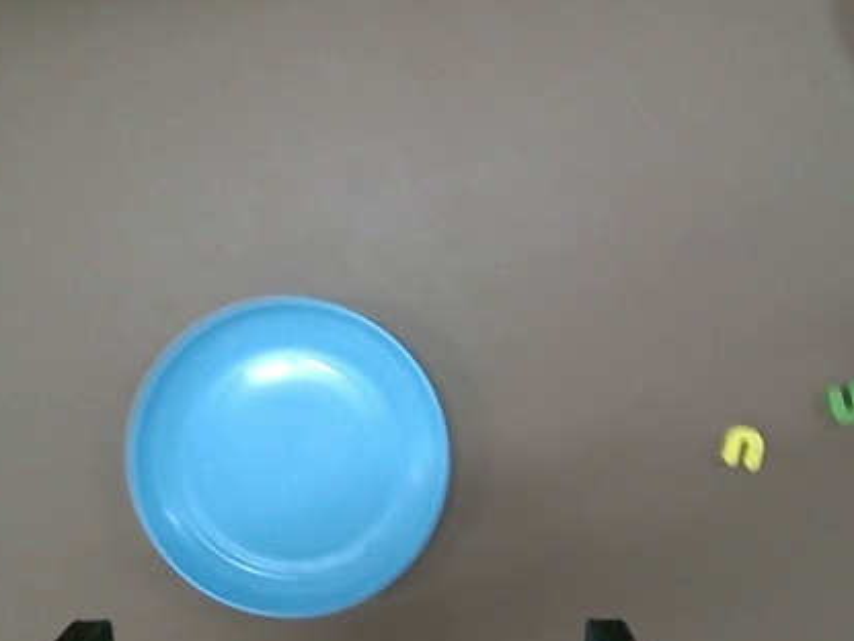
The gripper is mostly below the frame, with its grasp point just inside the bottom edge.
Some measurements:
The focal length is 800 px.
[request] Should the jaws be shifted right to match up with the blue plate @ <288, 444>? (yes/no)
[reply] No.
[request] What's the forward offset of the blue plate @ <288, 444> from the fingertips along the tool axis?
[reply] About 13.4 inches, forward only.
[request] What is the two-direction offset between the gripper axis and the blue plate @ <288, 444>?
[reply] It's 2.5 inches left and 1.5 inches down in the gripper's frame.
